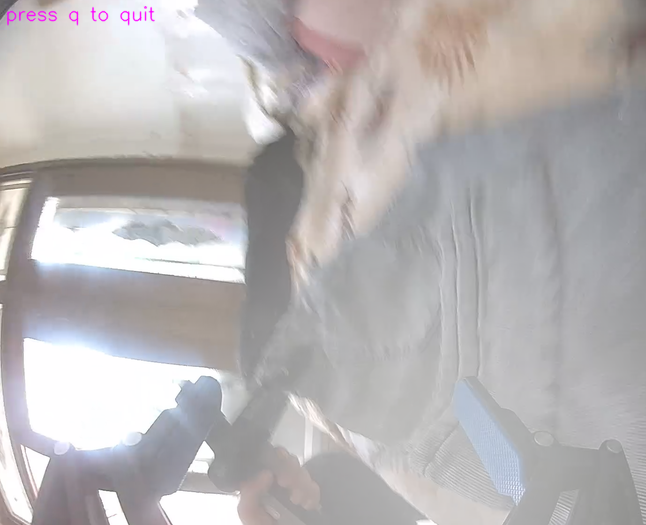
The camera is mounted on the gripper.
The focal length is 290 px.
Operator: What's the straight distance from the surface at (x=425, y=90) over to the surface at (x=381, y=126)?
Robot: About 92 mm, straight-line.
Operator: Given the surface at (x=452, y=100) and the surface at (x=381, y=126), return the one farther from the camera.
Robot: Looks like the surface at (x=381, y=126).
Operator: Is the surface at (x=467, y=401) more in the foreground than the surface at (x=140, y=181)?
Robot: Yep
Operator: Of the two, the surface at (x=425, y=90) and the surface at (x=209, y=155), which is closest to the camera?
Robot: That's the surface at (x=425, y=90).
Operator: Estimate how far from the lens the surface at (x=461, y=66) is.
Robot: The surface at (x=461, y=66) sits about 175 mm away.
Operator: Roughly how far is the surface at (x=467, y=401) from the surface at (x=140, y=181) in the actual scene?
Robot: The distance is about 1443 mm.
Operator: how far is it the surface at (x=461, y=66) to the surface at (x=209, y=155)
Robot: I'd say 1304 mm.
